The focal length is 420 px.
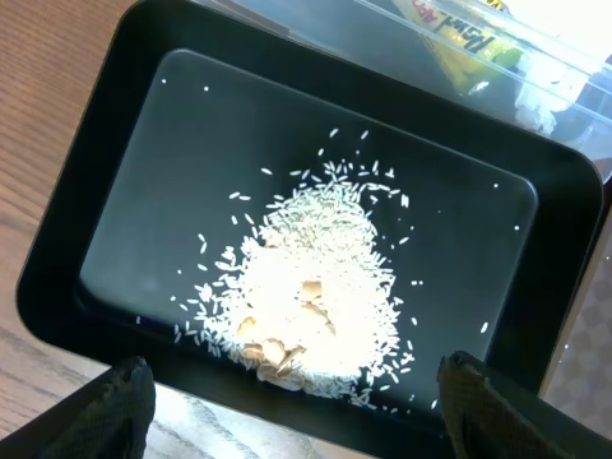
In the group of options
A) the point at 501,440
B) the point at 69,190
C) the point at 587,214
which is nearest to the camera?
the point at 501,440

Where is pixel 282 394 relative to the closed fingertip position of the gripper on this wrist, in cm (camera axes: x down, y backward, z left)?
(6.0, -13.9, 1.0)

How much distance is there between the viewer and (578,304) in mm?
260

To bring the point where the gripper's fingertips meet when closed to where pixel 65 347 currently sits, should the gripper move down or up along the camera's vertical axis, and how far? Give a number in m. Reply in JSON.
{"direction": "down", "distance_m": 0.024}

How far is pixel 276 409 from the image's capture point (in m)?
0.22

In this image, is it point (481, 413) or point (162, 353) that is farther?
point (162, 353)

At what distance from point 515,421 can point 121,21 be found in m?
0.23

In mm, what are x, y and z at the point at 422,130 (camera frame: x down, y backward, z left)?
(-59, -248, -69)

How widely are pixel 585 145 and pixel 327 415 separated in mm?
205

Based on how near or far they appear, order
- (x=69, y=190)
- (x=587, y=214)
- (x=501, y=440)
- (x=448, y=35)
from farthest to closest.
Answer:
(x=587, y=214)
(x=69, y=190)
(x=448, y=35)
(x=501, y=440)

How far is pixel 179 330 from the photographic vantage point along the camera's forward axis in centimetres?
24.1

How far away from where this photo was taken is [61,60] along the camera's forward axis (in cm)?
24.1

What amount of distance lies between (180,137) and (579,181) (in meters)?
0.23

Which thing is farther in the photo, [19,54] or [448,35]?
[19,54]

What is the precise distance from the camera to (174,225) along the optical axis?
0.24 meters

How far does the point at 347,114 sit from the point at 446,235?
3.75 inches

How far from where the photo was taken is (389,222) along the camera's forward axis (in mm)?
252

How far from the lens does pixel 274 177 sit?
0.808ft

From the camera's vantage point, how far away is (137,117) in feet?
0.79

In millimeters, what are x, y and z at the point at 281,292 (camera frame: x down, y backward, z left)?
(37, -242, 15)

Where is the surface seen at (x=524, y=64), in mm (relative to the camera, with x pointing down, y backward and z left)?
(-69, -174, -91)

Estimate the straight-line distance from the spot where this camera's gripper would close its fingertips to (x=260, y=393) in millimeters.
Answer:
146

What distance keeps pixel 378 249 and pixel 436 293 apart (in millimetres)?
45

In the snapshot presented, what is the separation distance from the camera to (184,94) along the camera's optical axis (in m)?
0.24

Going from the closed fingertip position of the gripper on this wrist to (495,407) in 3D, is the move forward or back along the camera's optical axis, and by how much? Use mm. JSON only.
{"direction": "back", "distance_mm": 20}

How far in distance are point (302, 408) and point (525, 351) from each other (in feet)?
0.42
